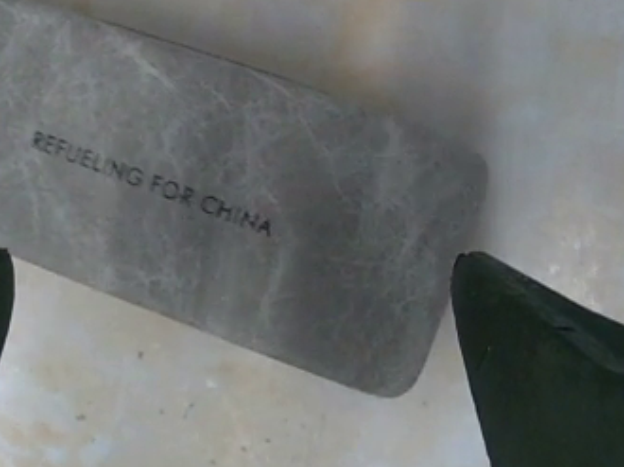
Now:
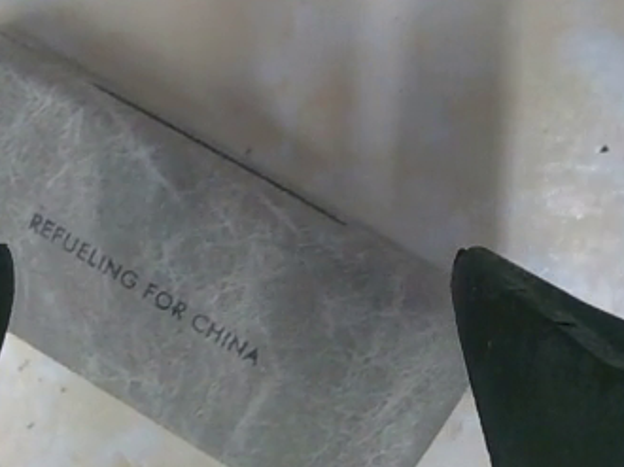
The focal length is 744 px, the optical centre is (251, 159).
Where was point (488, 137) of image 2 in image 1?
hidden
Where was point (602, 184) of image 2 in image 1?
out of view
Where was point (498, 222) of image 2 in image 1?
hidden
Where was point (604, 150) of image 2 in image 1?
out of view
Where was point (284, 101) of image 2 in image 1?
hidden
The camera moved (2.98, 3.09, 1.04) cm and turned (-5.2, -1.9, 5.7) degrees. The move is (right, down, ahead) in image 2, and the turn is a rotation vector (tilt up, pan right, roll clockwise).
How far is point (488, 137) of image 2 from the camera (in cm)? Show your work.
Match in image 1: hidden, so can't triangulate
Depth ≈ 19.3 cm
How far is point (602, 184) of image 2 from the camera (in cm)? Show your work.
Match in image 1: out of view, so can't triangulate
Depth ≈ 18.9 cm
